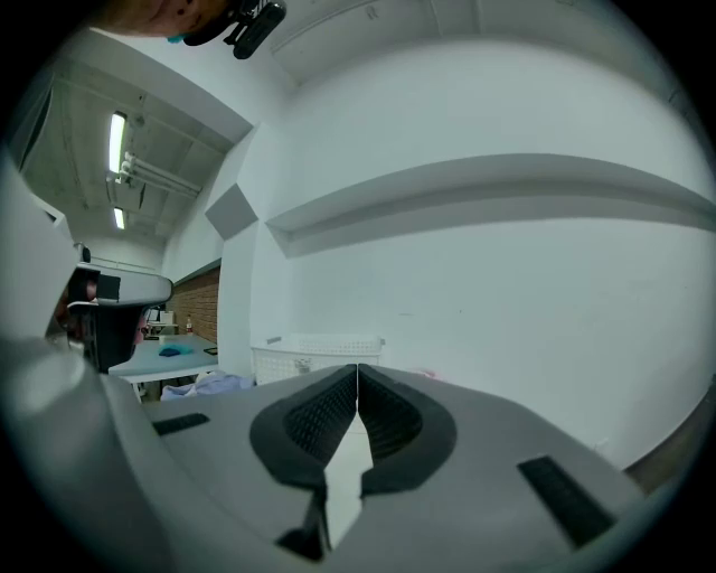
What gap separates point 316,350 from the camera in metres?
0.587

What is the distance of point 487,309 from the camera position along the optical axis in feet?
1.480

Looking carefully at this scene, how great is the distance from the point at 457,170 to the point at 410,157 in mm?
154

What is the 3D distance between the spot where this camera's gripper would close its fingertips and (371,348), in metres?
0.484

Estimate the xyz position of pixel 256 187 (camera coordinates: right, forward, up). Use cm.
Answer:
(-48.4, 67.1, 46.3)

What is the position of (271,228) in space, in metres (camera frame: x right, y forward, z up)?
(-0.423, 0.750, 0.271)

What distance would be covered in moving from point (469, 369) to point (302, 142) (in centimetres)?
122.0

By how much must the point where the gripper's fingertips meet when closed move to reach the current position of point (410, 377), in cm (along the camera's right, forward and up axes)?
(3.7, -1.8, -0.1)

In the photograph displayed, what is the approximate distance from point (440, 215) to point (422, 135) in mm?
280

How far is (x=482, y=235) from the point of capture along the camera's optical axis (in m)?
0.477

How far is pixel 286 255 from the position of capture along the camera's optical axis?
2.707ft

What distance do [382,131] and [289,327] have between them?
92.5 centimetres

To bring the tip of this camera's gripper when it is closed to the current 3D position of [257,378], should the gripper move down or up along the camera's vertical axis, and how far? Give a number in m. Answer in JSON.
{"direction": "down", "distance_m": 0.193}

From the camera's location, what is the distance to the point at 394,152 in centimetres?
46.6

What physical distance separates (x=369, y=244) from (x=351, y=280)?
15.6cm

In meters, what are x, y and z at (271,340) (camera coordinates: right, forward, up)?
(-0.275, 0.486, -0.178)

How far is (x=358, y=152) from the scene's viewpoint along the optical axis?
20.83 inches

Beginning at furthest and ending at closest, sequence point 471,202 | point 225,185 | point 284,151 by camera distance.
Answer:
1. point 284,151
2. point 225,185
3. point 471,202

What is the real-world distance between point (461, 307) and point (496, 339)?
154mm

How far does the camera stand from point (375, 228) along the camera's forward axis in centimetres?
64.3

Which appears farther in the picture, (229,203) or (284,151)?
(284,151)

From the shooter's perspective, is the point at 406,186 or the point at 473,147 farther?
the point at 406,186

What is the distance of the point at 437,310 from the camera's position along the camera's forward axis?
51.6 centimetres

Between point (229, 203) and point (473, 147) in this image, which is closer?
point (473, 147)

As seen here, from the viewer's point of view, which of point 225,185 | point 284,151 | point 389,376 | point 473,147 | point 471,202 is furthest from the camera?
point 284,151

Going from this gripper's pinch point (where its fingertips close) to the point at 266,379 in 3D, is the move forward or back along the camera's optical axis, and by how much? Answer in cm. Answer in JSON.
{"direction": "forward", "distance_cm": 25.9}

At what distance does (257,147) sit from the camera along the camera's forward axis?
656 mm
